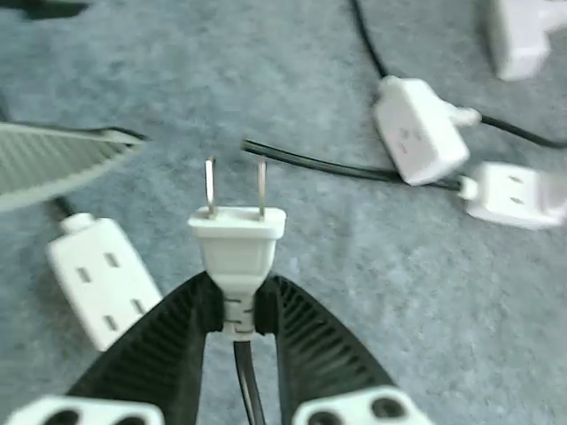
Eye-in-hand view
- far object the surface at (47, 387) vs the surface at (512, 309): the surface at (512, 309)
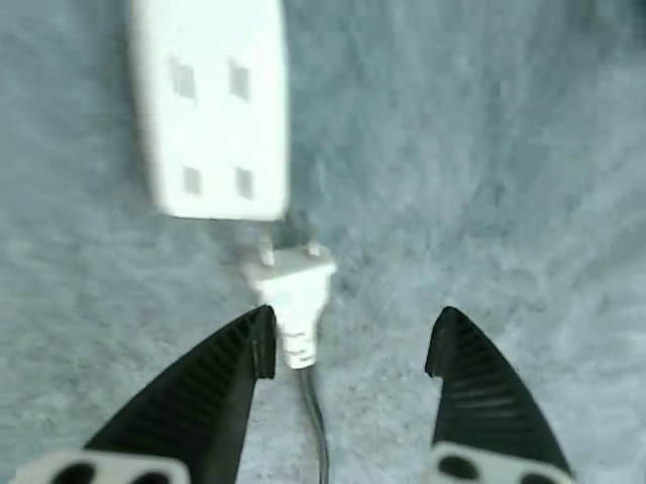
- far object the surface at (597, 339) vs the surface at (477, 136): the surface at (597, 339)
